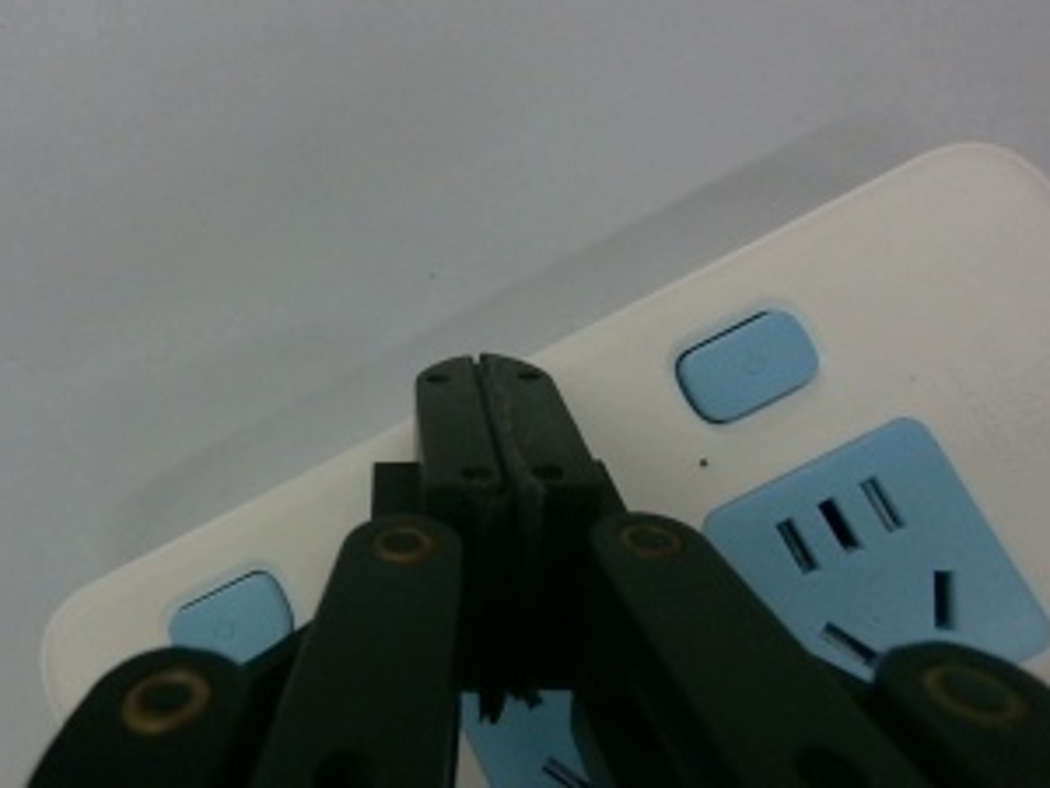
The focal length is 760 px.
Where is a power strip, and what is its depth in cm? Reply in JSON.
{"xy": [953, 323], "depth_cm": 10.7}
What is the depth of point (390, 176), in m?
0.15
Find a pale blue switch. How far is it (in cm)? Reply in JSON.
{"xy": [747, 365], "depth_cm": 10.8}
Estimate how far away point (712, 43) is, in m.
0.15
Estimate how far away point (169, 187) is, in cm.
15.6
